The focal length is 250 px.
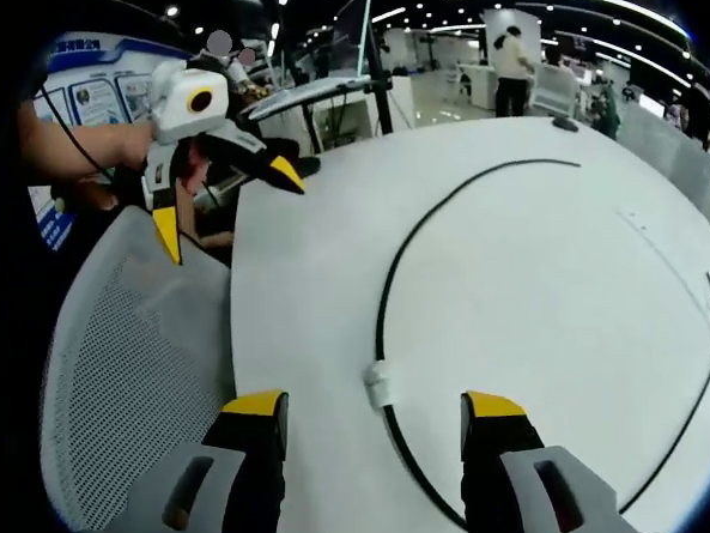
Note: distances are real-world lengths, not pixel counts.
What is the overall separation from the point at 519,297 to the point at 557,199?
8.51 inches

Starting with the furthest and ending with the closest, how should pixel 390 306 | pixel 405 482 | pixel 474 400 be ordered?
pixel 390 306
pixel 405 482
pixel 474 400

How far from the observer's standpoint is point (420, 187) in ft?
1.140

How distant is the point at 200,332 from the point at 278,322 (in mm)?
92

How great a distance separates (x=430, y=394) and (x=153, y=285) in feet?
0.920

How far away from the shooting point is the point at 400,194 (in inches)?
13.53

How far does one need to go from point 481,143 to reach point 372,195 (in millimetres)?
299

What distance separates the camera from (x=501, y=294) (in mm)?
205

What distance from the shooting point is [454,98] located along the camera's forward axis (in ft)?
11.636

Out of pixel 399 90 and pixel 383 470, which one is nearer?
pixel 383 470

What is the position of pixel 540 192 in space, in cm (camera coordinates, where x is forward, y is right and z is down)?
(29.7, 28.0, -11.5)

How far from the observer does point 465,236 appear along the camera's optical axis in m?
0.263

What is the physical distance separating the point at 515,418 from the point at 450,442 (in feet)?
0.307

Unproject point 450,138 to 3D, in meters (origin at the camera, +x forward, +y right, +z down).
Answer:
(0.474, 0.205, -0.281)

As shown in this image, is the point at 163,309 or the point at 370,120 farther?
the point at 370,120

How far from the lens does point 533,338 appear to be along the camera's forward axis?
0.550 ft

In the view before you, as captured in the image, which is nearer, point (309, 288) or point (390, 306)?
point (390, 306)

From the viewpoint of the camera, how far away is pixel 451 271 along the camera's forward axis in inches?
9.25

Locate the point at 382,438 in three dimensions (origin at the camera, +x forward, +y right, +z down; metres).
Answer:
(0.146, 0.018, 0.120)

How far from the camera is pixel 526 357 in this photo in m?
0.159

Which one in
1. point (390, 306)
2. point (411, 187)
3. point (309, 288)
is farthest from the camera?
point (411, 187)

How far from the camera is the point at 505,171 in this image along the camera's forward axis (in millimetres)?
349

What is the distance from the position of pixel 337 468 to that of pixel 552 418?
0.163 metres
